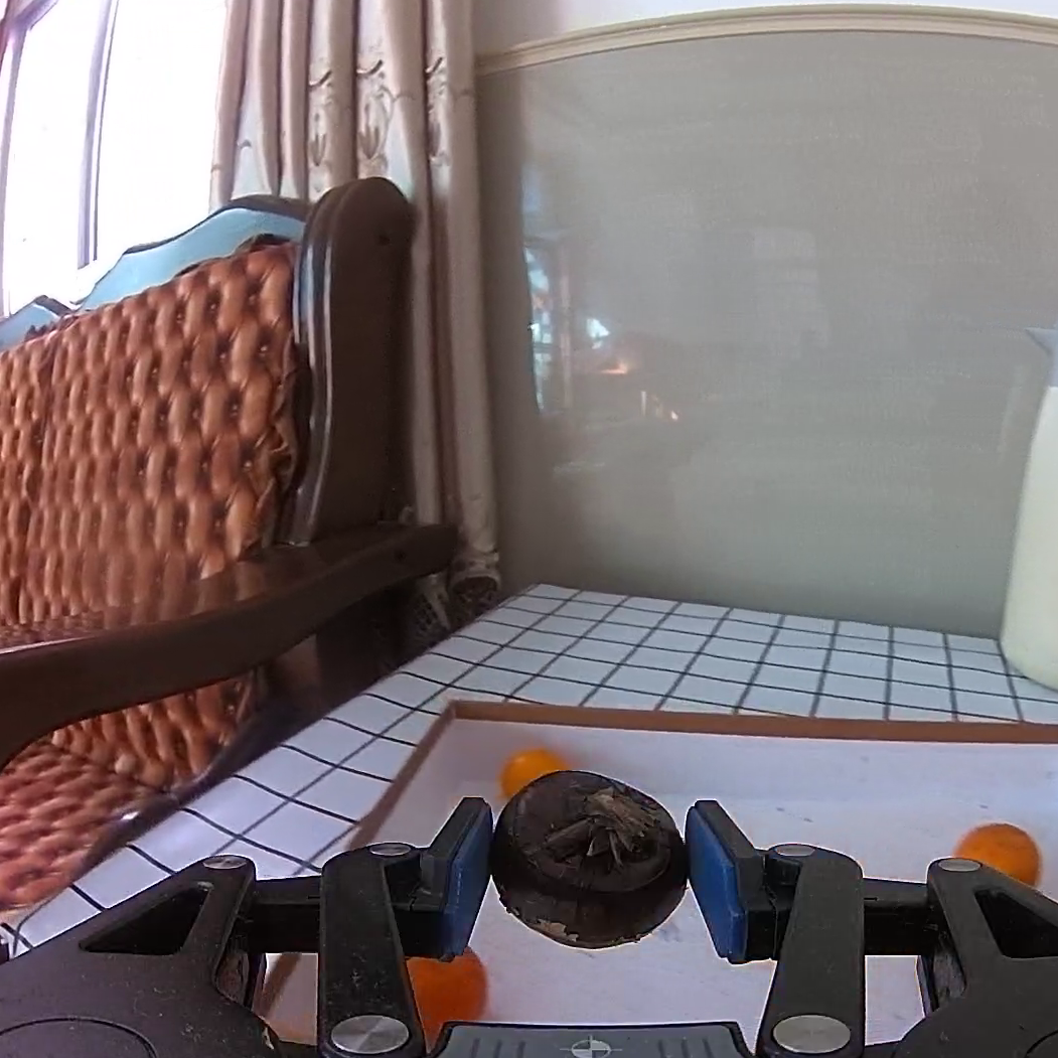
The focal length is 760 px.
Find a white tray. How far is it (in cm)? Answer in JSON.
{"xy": [895, 807], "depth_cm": 34.8}
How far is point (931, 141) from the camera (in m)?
0.495
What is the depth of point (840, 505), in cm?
63.4
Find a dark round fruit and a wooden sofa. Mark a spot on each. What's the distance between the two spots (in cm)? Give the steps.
Dark round fruit: pixel (590, 873), depth ≈ 13.0 cm
Wooden sofa: pixel (120, 505), depth ≈ 66.4 cm
Offset across the image ≈ 52.0 cm
Depth offset = 66.4 − 13.0 = 53.4 cm
Total distance = √(offset across the image² + depth offset²) = √(52.0² + 53.4²) = 74.5 cm
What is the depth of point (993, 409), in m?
0.554
